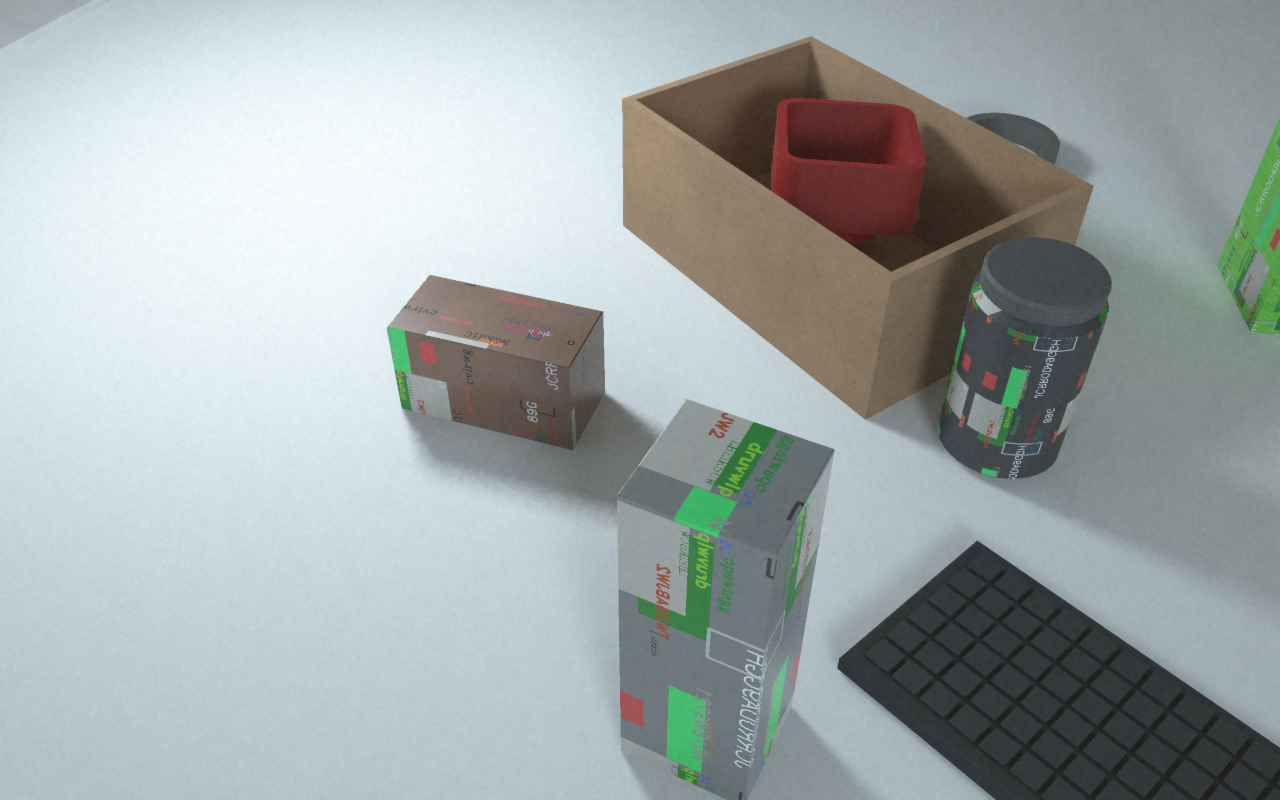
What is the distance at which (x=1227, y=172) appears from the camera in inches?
41.13

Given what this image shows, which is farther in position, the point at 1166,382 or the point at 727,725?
the point at 1166,382

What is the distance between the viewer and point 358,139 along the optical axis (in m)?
1.09

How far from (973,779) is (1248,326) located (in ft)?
1.59

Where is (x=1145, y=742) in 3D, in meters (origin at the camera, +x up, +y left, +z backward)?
(-0.179, -0.264, -0.588)

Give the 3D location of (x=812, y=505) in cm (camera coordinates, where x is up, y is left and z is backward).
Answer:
(-4.5, -7.4, -48.2)

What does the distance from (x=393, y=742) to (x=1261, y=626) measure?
0.51m

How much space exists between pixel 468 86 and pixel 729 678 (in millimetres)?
825

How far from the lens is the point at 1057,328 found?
0.67m

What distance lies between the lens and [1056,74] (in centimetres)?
119.1

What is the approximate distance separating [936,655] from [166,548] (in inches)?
18.55

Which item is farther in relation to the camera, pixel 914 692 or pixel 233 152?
pixel 233 152

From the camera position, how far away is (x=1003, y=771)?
579 mm

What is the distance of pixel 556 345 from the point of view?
73.8 cm

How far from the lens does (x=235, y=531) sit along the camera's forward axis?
0.72 metres

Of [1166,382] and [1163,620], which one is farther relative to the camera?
[1166,382]

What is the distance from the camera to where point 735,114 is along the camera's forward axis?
38.18 inches
